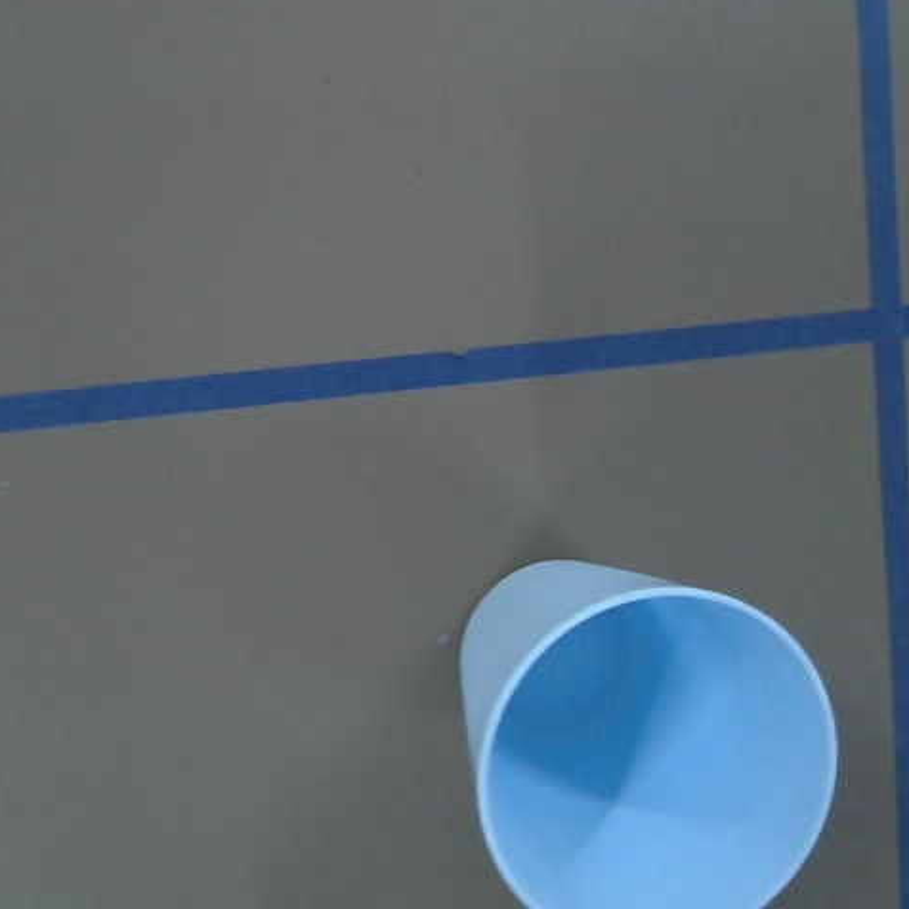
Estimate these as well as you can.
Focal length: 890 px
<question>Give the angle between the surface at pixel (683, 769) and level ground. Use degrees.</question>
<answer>78°.</answer>
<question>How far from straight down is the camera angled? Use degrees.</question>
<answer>11°.</answer>
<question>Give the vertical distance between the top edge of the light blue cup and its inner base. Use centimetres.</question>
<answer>7.7 cm.</answer>
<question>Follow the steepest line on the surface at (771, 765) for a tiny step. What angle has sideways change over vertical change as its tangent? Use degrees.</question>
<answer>13°.</answer>
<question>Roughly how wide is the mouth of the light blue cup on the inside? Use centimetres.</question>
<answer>7.3 cm.</answer>
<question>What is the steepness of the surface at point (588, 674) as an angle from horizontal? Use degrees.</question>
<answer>14°.</answer>
